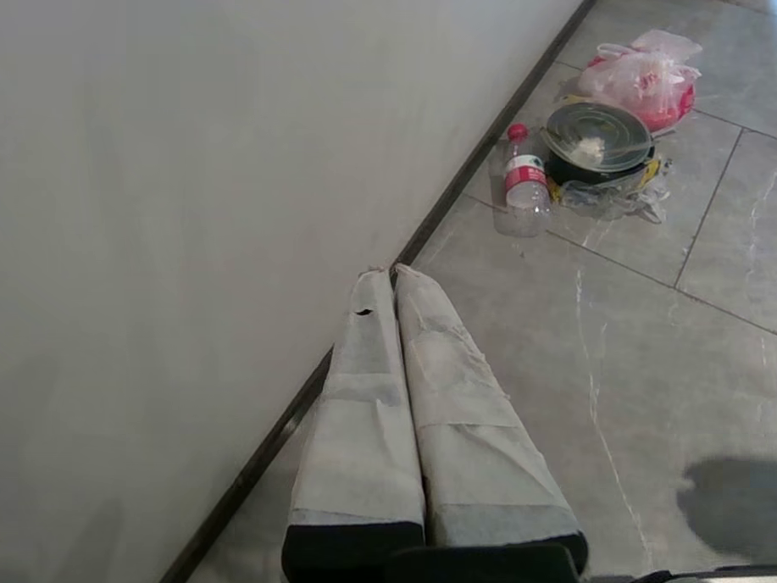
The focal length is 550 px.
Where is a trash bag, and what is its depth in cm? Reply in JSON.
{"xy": [638, 77], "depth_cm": 92.4}
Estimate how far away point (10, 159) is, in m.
0.238
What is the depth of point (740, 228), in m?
0.887
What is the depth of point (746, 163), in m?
0.955
